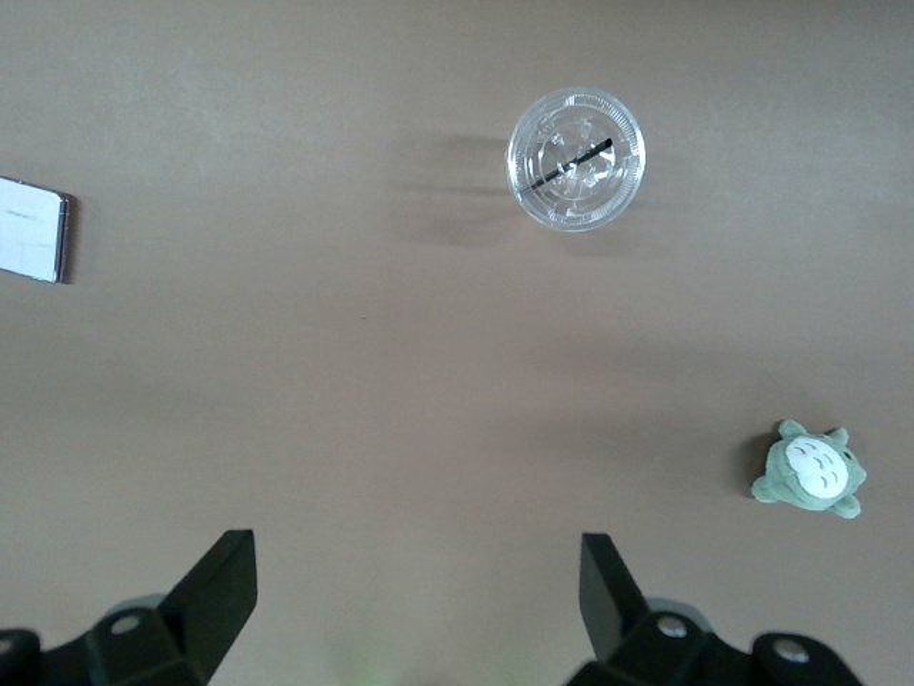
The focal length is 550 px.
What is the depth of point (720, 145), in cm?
52.6
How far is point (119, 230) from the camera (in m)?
0.532
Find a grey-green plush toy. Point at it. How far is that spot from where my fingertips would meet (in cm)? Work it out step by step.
Where the fingertips would meet: at (424, 546), depth ≈ 16.4 cm
Grey-green plush toy: at (814, 472), depth ≈ 53.7 cm
Ahead = object depth - fingertip depth = 53.7 - 16.4 = 37.3 cm
Right of the fingertips ≈ 35.8 cm
Down from the fingertips ≈ 6.5 cm
Total distance = √(ahead² + right² + down²) = √(37.3² + 35.8² + 6.5²) = 52.1 cm
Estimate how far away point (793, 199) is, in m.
0.540
